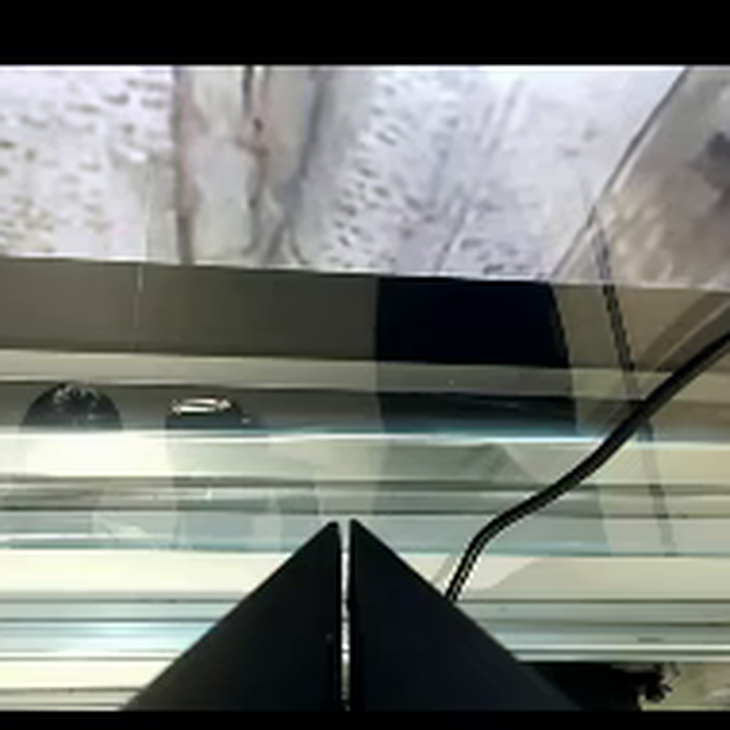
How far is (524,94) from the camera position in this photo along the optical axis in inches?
7.65

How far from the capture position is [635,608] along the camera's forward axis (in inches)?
22.43

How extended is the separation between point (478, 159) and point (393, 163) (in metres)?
0.019

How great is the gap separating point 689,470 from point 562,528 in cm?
8.4

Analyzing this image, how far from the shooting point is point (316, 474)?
49.4 centimetres

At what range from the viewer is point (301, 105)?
0.192m

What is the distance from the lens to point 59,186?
7.79 inches

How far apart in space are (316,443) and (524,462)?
124 millimetres

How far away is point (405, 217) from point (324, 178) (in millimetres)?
23

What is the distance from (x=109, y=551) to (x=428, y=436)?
0.192 m

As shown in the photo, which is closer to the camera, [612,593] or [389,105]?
[389,105]

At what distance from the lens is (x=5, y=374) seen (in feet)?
1.494

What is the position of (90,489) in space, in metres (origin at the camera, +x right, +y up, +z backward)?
(-0.151, -0.068, -0.471)

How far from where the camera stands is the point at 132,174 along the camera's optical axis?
19.8 cm

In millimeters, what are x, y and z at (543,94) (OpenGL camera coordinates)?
(38, 57, -195)

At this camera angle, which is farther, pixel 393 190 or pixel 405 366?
pixel 405 366

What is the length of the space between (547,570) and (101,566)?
0.881ft

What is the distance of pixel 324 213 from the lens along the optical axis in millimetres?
216

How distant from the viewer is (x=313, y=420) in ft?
1.616

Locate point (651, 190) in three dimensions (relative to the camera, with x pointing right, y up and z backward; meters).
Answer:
(0.069, 0.042, -0.224)

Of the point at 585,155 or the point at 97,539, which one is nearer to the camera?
the point at 585,155
